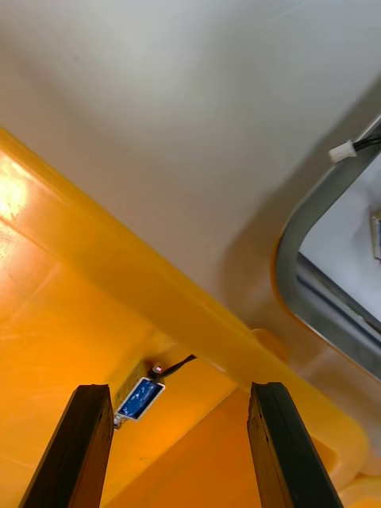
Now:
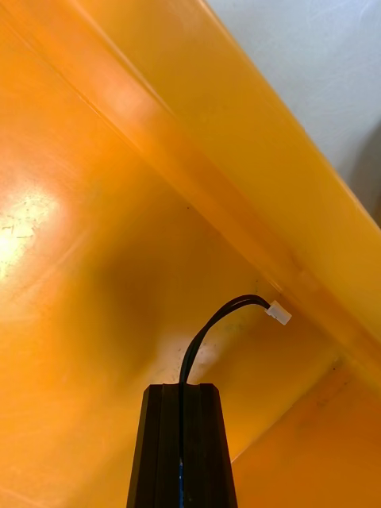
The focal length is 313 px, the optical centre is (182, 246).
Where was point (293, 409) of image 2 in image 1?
[230, 402]
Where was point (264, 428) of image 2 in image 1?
[208, 416]
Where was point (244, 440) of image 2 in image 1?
[192, 424]
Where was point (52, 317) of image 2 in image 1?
[33, 339]
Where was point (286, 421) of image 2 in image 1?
[224, 411]
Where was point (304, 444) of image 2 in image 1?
[234, 430]
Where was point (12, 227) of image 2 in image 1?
out of view
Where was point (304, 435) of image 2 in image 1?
[235, 423]
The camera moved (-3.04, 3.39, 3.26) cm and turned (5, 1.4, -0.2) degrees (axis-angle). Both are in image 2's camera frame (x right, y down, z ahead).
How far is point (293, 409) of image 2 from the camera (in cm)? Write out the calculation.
Same point in image 1: (230, 402)
Lens distortion: small
Without the rotation = (230, 402) rotated by (-5, -1.4, 0.2) degrees = (224, 437)
Shift in x = 224 - 293 = -69 px
Pixels from centre = 224 - 182 = 42 px
Depth = (focal length × move right - pixels from centre × move ahead) / shift = (313 × (-3.04) - 42 × 3.26) / (-69) = (-951.52 - 136.92) / (-69) = -1088.44 / (-69) = 15.8 cm
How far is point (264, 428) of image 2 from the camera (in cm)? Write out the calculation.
Same point in image 1: (208, 416)
Lens distortion: small
Without the rotation = (208, 416) rotated by (-5, -1.4, 0.2) degrees = (201, 453)
Shift in x = 201 - 264 = -63 px
Pixels from centre = 201 - 182 = 19 px
Depth = (focal length × move right - pixels from centre × move ahead) / shift = (313 × (-3.04) - 19 × 3.26) / (-63) = (-951.52 - 61.94) / (-63) = -1013.46 / (-63) = 16.1 cm
